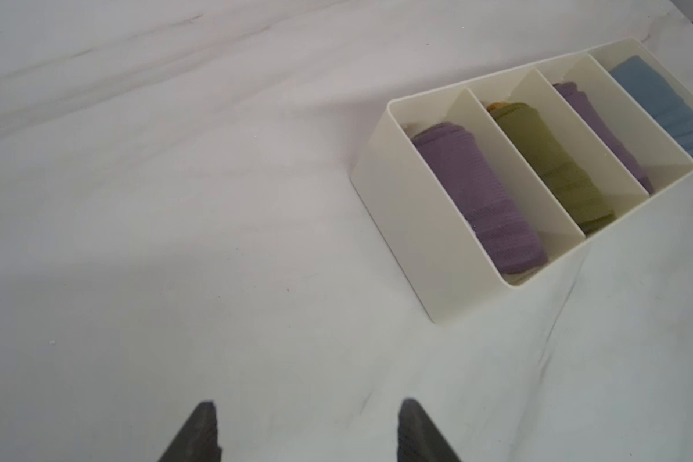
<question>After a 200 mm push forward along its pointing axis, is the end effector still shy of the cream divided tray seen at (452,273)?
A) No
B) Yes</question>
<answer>A</answer>
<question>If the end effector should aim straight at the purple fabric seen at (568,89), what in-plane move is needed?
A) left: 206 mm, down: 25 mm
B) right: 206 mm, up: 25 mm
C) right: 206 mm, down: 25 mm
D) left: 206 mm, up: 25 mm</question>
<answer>B</answer>
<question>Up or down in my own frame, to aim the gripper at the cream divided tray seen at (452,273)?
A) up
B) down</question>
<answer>B</answer>
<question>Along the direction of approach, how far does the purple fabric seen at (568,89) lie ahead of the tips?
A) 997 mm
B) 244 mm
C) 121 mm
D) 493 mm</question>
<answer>B</answer>
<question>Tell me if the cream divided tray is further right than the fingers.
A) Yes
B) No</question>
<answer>A</answer>
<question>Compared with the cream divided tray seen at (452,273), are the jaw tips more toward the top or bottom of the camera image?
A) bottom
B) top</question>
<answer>A</answer>
